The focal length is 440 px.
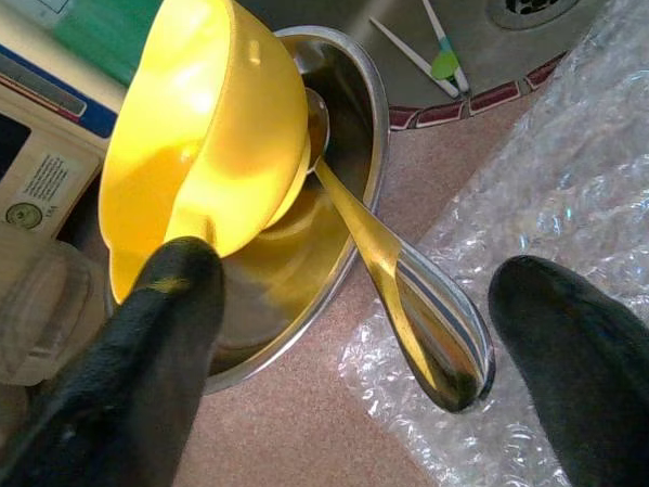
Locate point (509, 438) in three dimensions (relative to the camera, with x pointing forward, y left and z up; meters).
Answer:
(0.102, -0.044, -0.046)

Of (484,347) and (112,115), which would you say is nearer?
(484,347)

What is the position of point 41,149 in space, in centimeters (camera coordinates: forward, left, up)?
(26.6, 16.9, 5.6)

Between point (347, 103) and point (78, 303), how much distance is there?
0.20 meters

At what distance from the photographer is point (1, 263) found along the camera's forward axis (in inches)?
9.90

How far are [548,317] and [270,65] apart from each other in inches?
4.58

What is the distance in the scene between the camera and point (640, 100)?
110mm

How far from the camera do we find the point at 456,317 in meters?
0.09

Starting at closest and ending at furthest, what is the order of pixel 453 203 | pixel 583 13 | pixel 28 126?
pixel 453 203, pixel 28 126, pixel 583 13

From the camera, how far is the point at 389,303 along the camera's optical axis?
103 mm

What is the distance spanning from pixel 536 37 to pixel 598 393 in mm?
356

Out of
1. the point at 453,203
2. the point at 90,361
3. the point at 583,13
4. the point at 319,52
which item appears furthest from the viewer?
the point at 583,13

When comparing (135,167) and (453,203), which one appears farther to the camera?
(135,167)

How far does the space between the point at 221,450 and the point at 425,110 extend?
0.16 m

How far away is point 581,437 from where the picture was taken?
0.231 feet

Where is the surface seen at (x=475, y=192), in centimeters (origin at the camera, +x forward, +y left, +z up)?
(12.8, -4.4, 1.5)

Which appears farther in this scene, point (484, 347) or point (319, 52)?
point (319, 52)

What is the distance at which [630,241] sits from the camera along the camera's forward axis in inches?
3.98

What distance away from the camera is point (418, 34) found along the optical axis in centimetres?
41.5

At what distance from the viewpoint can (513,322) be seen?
0.09 metres

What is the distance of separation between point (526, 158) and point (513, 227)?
0.02m

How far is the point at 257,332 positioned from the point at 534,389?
0.11m

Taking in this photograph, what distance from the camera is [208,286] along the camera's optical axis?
0.297 feet
